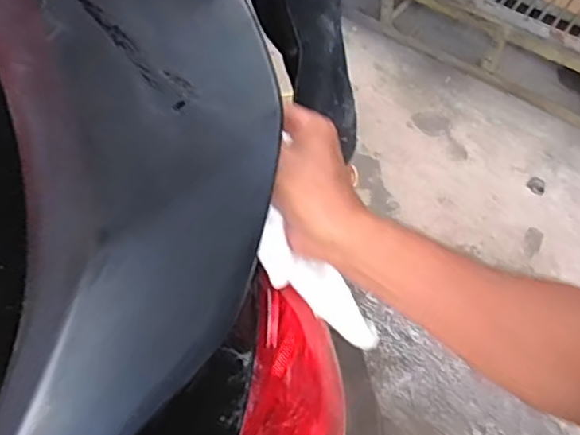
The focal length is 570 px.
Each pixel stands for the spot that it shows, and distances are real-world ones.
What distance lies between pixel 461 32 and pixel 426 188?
64.4 centimetres

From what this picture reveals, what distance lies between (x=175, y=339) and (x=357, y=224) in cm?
13.6

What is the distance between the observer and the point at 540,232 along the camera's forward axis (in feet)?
5.052

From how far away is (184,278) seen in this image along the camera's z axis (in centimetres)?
35.7

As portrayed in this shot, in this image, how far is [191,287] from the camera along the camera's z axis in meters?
0.357

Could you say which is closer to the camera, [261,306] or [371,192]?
[261,306]

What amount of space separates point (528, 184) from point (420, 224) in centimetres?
36.0

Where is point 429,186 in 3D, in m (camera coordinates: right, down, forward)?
(0.421, -0.093, 1.661)

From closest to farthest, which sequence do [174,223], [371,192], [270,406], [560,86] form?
[174,223] < [270,406] < [371,192] < [560,86]

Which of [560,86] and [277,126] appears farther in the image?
[560,86]

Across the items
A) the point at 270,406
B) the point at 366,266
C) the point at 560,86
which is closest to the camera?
the point at 366,266

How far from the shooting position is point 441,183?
1663mm

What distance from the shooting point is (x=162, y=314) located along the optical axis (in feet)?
1.153

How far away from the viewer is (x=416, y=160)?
170.8 cm

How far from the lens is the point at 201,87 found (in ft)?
1.226

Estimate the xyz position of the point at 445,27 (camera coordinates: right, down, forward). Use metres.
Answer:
(0.548, -0.674, 1.901)

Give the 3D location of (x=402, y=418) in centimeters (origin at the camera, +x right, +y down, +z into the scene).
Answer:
(26.7, 46.7, 134.3)

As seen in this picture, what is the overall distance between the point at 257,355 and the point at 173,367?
0.100m

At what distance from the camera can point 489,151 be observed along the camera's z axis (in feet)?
5.566

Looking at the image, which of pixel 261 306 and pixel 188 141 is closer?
pixel 188 141

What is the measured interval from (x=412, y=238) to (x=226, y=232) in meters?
0.128

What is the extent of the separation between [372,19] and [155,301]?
1.807 m

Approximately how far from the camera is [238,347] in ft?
1.405
